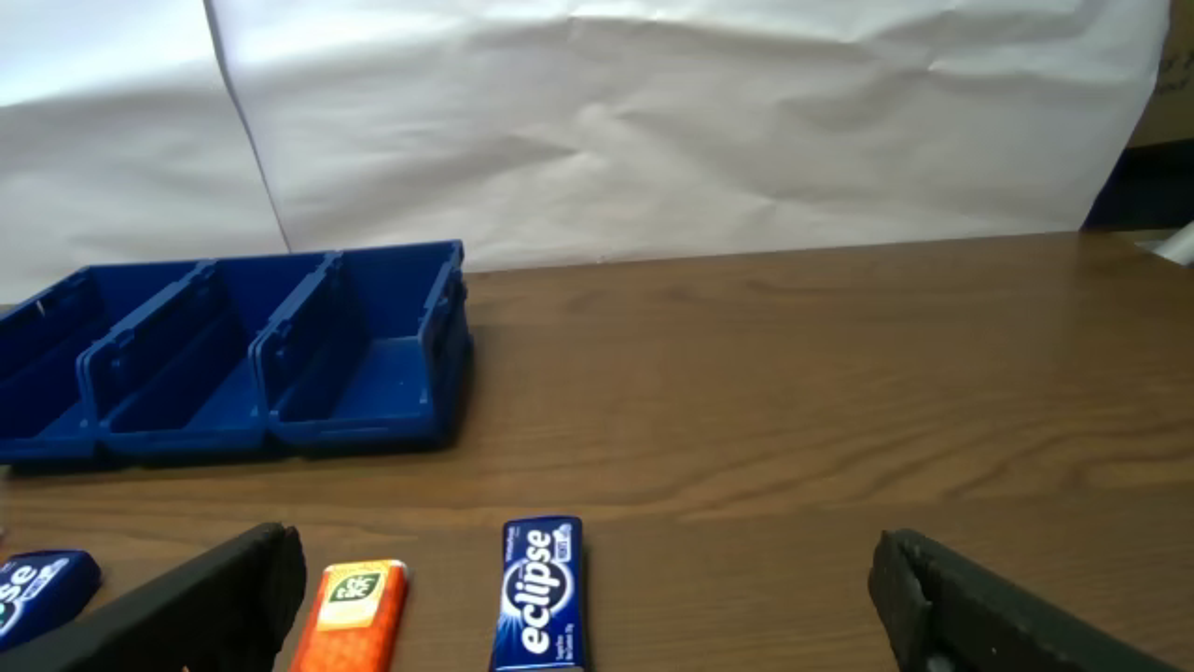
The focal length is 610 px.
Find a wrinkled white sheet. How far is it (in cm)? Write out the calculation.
Pixel: (562, 131)
Endpoints: (254, 134), (1127, 134)
Apparent span = 1127 - 254 = 873 px
Physical span ~ 80.9 cm
Distance = focal length * physical span / apparent span = 610 * 80.9 / 873 = 56.5 cm
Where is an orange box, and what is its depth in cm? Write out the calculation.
Pixel: (349, 631)
Endpoints: (314, 609), (396, 627)
Apparent span = sqrt((396 - 314)**2 + (627 - 609)**2) = 84 px
Physical span ~ 3.8 cm
Distance = focal length * physical span / apparent span = 610 * 3.8 / 84 = 27.6 cm
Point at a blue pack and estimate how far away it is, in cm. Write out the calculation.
Pixel: (541, 618)
Endpoints: (503, 594), (583, 592)
Apparent span = sqrt((583 - 503)**2 + (594 - 592)**2) = 80 px
Physical span ~ 3.5 cm
Distance = focal length * physical span / apparent span = 610 * 3.5 / 80 = 26.7 cm
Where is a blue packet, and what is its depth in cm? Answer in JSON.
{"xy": [47, 577], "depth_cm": 28.4}
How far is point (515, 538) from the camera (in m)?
0.29
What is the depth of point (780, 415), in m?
0.40
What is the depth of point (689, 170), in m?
0.58
